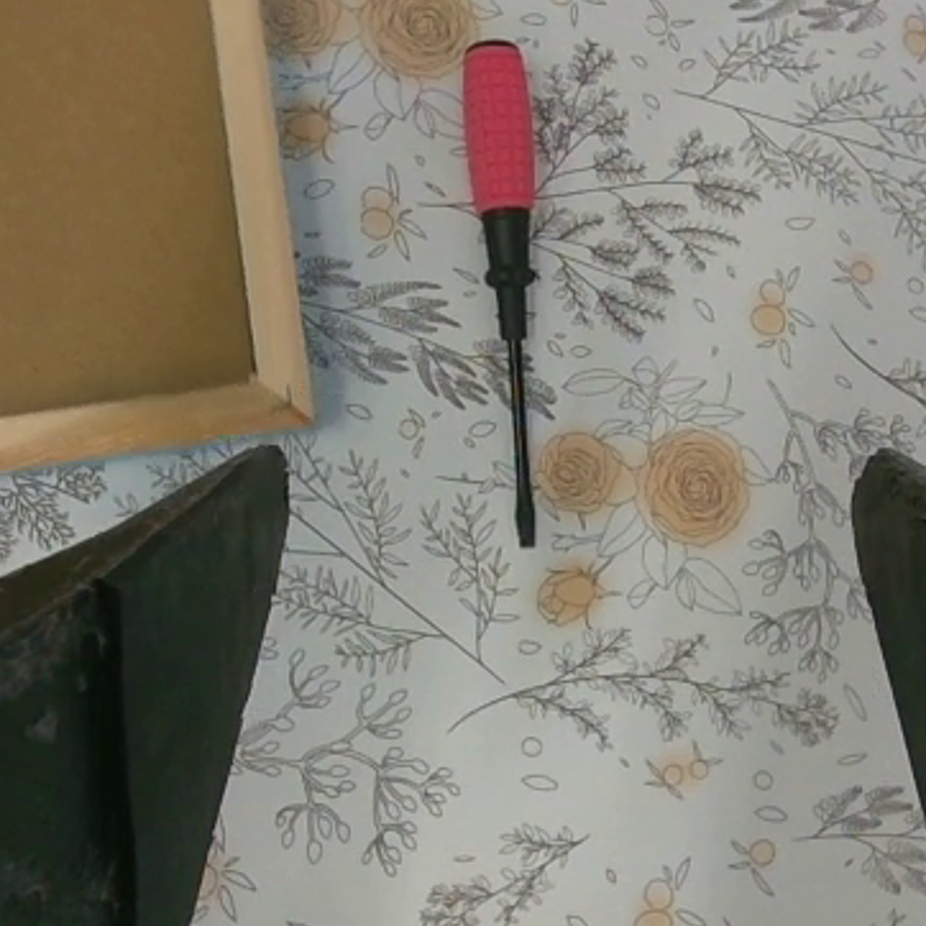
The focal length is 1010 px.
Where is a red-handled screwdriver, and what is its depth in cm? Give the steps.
Pixel: (492, 72)
Edges: (492, 41), (534, 546)
Size in pixels = sqrt((534 - 492)^2 + (546 - 41)^2) = 507 px
True size: about 16.2 cm
Depth = focal length * true size / size in pixels = 1010 * 16.2 / 507 = 32.3 cm
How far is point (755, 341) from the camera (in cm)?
35.3
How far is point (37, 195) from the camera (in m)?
0.301
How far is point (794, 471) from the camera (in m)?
0.349
